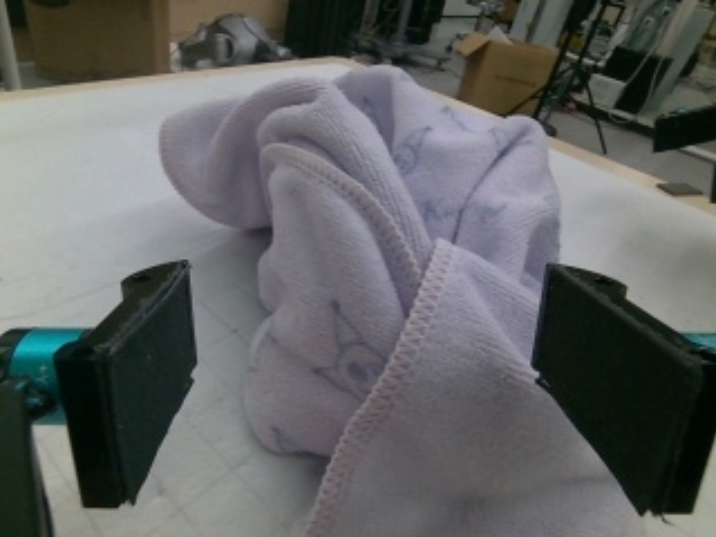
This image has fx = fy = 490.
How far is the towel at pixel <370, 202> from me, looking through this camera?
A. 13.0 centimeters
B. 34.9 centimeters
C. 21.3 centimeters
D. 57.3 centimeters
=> A
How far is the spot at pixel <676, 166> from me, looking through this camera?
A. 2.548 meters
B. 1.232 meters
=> A
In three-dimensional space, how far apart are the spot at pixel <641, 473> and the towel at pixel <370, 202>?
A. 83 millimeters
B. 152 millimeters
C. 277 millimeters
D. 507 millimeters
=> A
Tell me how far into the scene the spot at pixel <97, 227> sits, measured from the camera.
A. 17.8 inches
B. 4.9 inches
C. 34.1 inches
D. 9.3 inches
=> D
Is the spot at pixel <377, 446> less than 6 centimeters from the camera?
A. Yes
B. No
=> B
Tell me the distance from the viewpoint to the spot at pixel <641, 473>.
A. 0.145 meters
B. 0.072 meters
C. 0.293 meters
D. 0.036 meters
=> B
